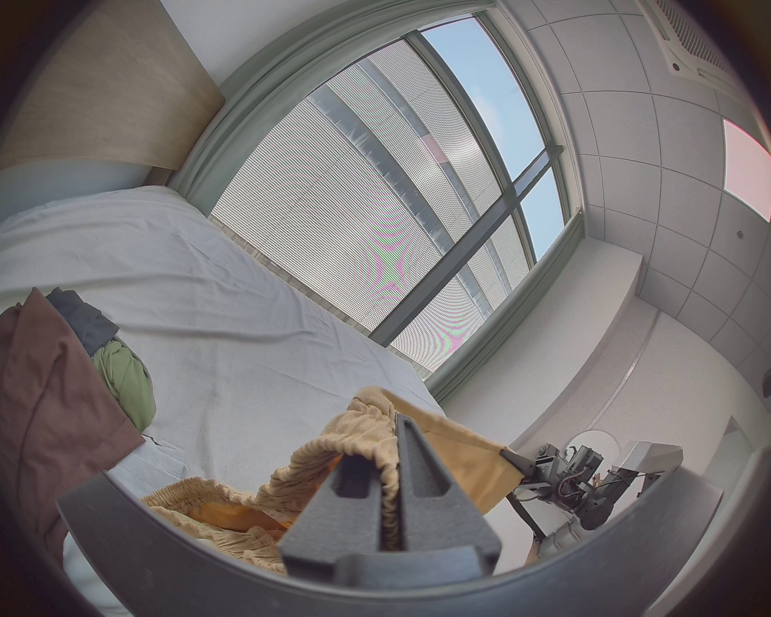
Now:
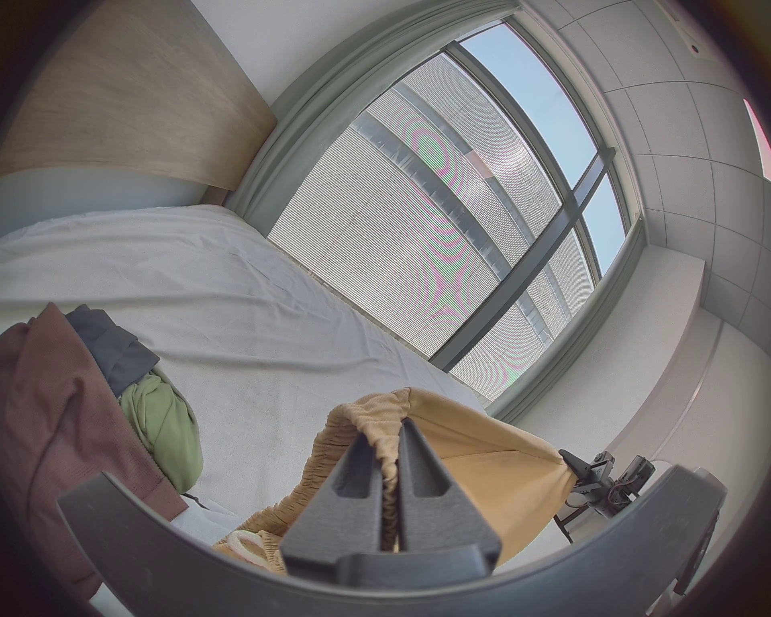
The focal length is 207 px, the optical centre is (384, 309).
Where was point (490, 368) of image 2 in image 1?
[431, 340]
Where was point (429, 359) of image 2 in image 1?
[369, 335]
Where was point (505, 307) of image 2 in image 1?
[445, 280]
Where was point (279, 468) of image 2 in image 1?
[217, 416]
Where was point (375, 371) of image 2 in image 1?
[311, 341]
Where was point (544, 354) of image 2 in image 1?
[482, 328]
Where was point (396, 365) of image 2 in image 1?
[334, 336]
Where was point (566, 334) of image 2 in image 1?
[503, 310]
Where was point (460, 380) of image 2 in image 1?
[399, 352]
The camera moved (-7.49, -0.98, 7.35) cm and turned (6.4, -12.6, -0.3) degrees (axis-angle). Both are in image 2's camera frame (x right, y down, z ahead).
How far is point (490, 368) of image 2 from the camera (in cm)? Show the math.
In image 1: (431, 340)
Lens distortion: too large to triangulate
Estimated depth ≈ 148.6 cm
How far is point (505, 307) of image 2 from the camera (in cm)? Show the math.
In image 1: (445, 280)
Lens distortion: too large to triangulate
Estimated depth ≈ 127.6 cm
